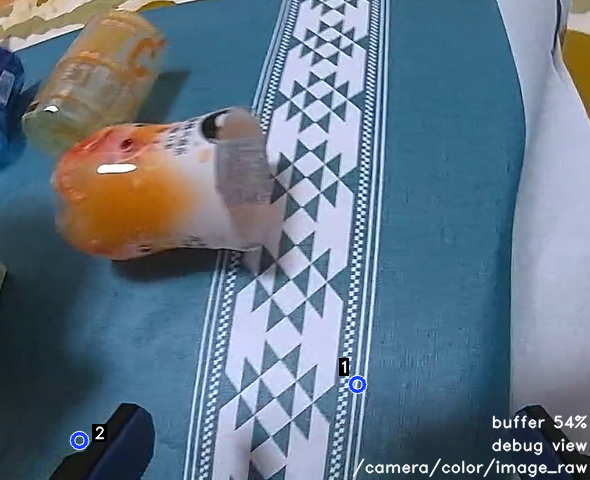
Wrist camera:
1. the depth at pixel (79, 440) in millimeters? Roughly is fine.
Approximately 164mm.
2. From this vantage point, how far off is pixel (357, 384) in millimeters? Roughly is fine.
Its depth is about 154mm.
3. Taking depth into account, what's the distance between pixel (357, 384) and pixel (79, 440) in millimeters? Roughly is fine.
Approximately 132mm.
